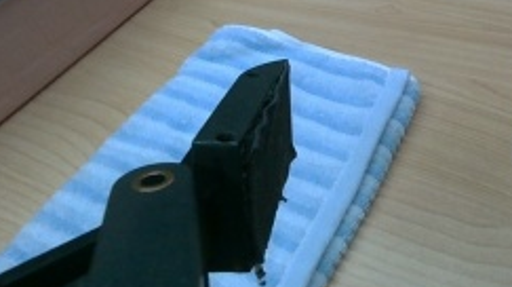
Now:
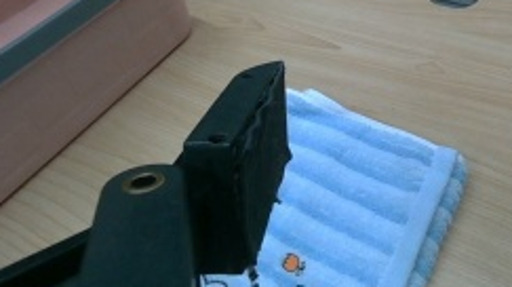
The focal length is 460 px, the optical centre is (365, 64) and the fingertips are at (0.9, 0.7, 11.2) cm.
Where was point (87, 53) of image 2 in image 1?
[55, 0]
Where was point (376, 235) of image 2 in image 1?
[332, 145]
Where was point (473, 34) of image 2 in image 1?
out of view
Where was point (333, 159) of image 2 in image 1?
[293, 85]
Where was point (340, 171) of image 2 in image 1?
[300, 96]
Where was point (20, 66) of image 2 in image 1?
out of view
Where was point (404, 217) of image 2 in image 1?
[358, 130]
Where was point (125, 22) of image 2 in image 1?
out of view
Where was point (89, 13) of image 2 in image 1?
out of view
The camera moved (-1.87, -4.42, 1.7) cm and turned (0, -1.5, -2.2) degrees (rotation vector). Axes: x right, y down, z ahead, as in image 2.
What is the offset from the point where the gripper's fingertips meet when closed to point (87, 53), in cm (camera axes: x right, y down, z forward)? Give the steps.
In image 1: (55, 0)
Lens distortion: small
With the camera's turn undone = (55, 0) rotated by (0, 1.5, 2.2) degrees = (75, -10)
Disparity in y = -10 − 53 = -63 px
Pixels from centre = -10 − 64 = -74 px
Depth = (focal length × move down − pixels from centre × move ahead) / disparity = (460 × (-4.42) − (-74) × 1.7) / (-63) = (-2033.2 − (-125.8)) / (-63) = -1907.4 / (-63) = 30.3 cm
Right of the camera ≈ -18.6 cm
Down from the camera ≈ -0.7 cm
Offset = (right, down, depth) − fingertips = (-18.6, -0.7, 30.3) − (0.9, 0.7, 11.2) = (-19.5, -1.4, 19.1) cm
Between the fingers? no
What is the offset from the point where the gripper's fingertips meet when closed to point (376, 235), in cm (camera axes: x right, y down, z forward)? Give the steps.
In image 1: (332, 145)
Lens distortion: small
With the camera's turn undone = (332, 145) rotated by (0, 1.5, 2.2) degrees = (341, 144)
Disparity in y = 144 − 235 = -91 px
Pixels from centre = 144 − 64 = 80 px
Depth = (focal length × move down − pixels from centre × move ahead) / disparity = (460 × (-4.42) − 80 × 1.7) / (-91) = (-2033.2 − 136) / (-91) = -2169.2 / (-91) = 23.8 cm
Right of the camera = (x − centre x) × depth / focal length = (376 − 365) × 23.8 / 460 = 0.6 cm
Down from the camera = (y − centre y) × depth / focal length = (235 − 64) × 23.8 / 460 = 8.8 cm
Offset = (right, down, depth) − fingertips = (0.6, 8.8, 23.8) − (0.9, 0.7, 11.2) = (-0.3, 8.1, 12.6) cm
Between the fingers? no
